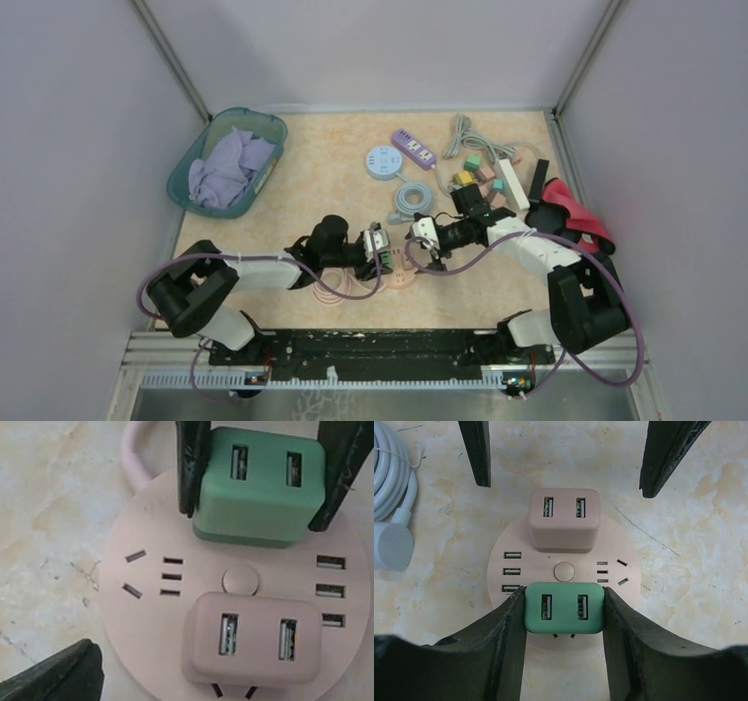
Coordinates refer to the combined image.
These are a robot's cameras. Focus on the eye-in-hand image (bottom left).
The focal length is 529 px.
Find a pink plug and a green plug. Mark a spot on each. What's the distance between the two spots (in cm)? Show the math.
Pink plug: at (252, 639), depth ≈ 16.5 cm
Green plug: at (255, 487), depth ≈ 16.7 cm
Gap across the image ≈ 4.8 cm
Depth gap = 16.7 - 16.5 = 0.2 cm
Distance = sqrt(gap across the image^2 + depth gap^2) = sqrt(4.8^2 + 0.2^2) = 4.8 cm
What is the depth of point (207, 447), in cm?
15.9
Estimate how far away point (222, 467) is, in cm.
16.6
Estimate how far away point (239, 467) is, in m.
0.17
